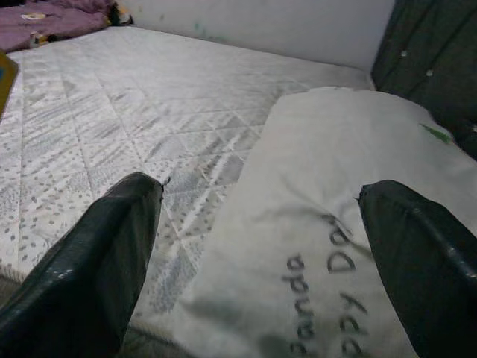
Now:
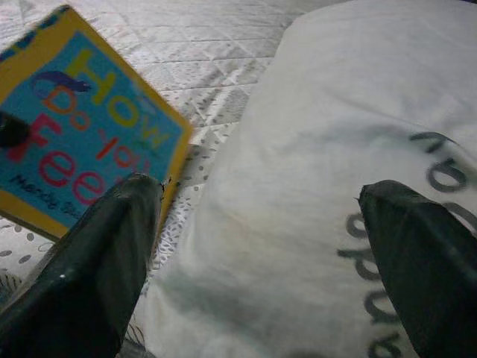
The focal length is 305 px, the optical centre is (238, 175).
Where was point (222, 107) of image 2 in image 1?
[222, 171]
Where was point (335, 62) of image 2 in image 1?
[293, 157]
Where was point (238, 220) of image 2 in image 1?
[229, 260]
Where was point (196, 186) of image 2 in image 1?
[202, 235]
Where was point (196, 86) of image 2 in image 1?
[202, 154]
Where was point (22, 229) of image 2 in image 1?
hidden
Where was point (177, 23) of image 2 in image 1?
[187, 96]
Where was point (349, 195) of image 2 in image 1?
[290, 247]
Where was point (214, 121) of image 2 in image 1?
[215, 183]
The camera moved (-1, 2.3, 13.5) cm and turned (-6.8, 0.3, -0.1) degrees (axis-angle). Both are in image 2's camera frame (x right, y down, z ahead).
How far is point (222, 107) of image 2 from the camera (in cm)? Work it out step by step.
Match in image 1: (222, 171)
Lens distortion: small
Corrected for the turn = (222, 171) rotated by (6.8, -0.3, 0.1) degrees = (220, 135)
Disparity in y = 135 - 107 = 28 px
Pixels from centre = 135 - 175 = -40 px
Depth = (focal length * move down - pixels from centre * move ahead) / disparity = (305 * 2.3 - (-40) * 13.5) / 28 = (701.5 - (-540)) / 28 = 1241.5 / 28 = 44.3 cm
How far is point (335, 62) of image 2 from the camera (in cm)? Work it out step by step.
Match in image 1: (293, 157)
Lens distortion: small
Corrected for the turn = (293, 157) rotated by (6.8, -0.3, 0.1) degrees = (292, 120)
Disparity in y = 120 - 62 = 58 px
Pixels from centre = 120 - 175 = -55 px
Depth = (focal length * move down - pixels from centre * move ahead) / disparity = (305 * 2.3 - (-55) * 13.5) / 58 = (701.5 - (-742.5)) / 58 = 1444 / 58 = 24.9 cm
